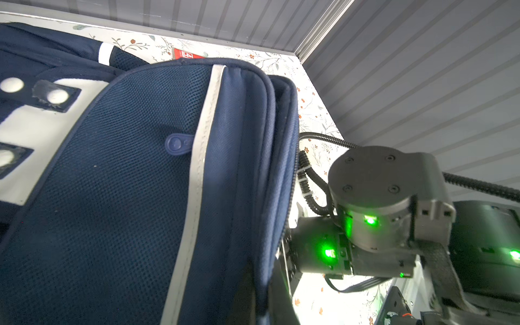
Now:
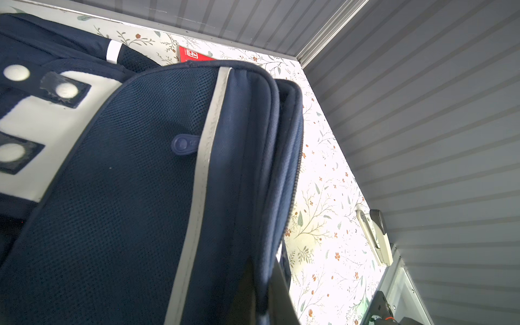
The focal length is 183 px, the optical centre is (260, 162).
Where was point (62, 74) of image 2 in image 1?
[55, 82]
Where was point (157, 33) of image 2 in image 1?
[152, 37]
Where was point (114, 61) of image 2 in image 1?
[106, 63]
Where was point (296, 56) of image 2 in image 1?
[294, 52]
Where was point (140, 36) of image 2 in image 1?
[135, 41]
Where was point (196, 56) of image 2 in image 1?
[191, 57]
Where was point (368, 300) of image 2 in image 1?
[382, 296]
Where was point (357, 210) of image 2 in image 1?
hidden
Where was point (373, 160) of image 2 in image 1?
hidden
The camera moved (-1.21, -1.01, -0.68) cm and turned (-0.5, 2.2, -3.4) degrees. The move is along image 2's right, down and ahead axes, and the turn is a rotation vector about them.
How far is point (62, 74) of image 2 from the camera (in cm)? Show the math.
In image 1: (55, 82)
Lens distortion: small, but non-square pixels can throw off triangulation
Depth by eye ≈ 19.0 cm
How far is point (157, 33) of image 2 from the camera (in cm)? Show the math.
In image 1: (152, 37)
Lens distortion: small, but non-square pixels can throw off triangulation
Depth by eye ≈ 36.3 cm
